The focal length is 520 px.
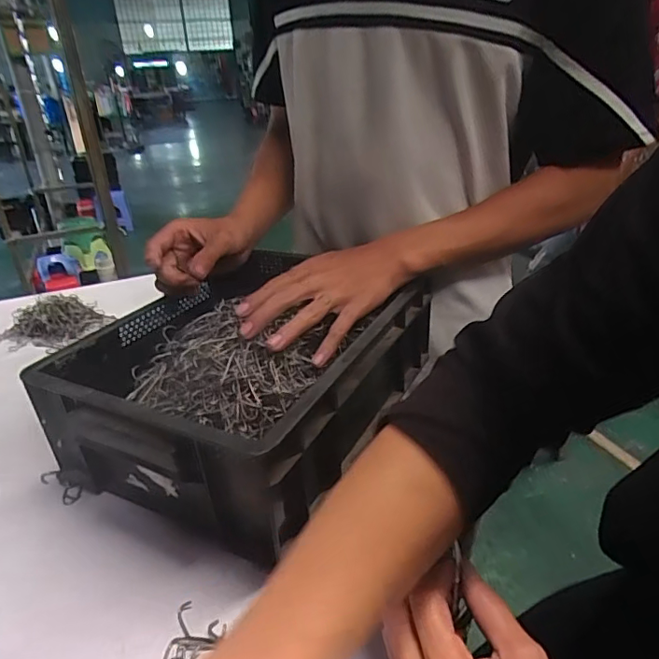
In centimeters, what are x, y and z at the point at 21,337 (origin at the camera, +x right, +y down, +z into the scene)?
(-43.1, 1.1, 73.3)

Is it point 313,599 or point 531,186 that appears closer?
point 313,599

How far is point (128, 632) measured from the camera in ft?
1.12

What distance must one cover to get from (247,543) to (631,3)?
549mm

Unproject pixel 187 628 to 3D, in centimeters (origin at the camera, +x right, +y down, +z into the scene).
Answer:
(-9.3, 19.6, 34.3)

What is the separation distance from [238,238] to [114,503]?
284 millimetres

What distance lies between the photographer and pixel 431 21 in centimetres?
42.8

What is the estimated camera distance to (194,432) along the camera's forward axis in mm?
337

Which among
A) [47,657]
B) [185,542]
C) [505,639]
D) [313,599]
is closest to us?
[313,599]

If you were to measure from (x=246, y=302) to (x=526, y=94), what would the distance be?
355 millimetres

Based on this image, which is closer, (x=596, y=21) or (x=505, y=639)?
(x=505, y=639)

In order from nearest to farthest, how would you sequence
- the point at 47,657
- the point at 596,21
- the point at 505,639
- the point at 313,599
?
the point at 313,599
the point at 505,639
the point at 47,657
the point at 596,21

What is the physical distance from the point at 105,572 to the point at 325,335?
254 millimetres

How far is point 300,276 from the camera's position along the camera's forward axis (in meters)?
0.48

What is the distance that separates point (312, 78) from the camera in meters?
0.55

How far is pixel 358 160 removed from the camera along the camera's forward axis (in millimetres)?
537

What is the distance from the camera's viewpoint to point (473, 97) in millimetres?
506

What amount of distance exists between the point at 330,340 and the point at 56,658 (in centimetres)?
29.4

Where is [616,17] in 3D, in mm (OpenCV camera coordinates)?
(253, -275, 460)

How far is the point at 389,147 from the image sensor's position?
53.9 cm

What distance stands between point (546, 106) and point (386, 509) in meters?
0.48

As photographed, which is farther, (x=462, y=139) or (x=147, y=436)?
(x=462, y=139)

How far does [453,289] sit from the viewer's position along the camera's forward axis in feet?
1.94
